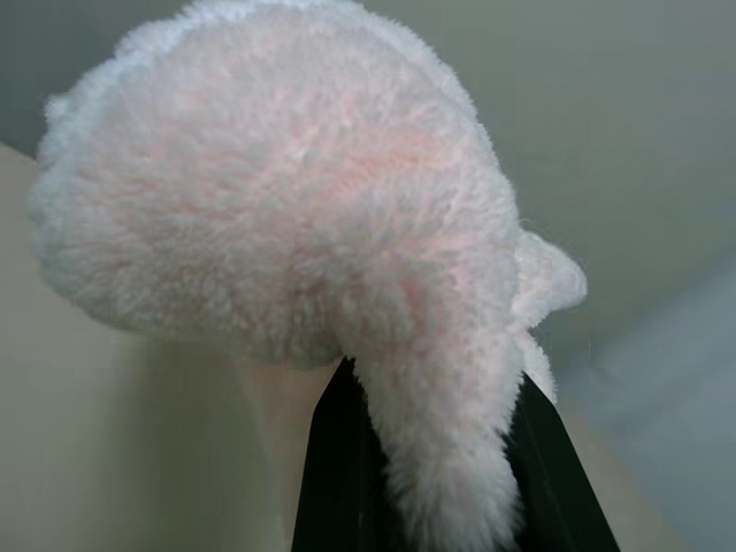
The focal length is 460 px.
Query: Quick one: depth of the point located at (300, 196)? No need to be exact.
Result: Looks like 7 cm.
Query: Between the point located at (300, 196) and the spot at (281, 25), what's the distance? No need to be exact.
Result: 3 cm
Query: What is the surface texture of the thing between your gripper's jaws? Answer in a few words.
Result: Soft and fuzzy, like plush
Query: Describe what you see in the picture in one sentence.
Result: A fluffy, pale pink and white plush object is held between the dark jaws of my gripper, in front of a plain, blurry background.
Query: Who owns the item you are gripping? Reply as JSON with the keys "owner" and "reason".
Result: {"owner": null, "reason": "I can't tell who owns it from the photo."}
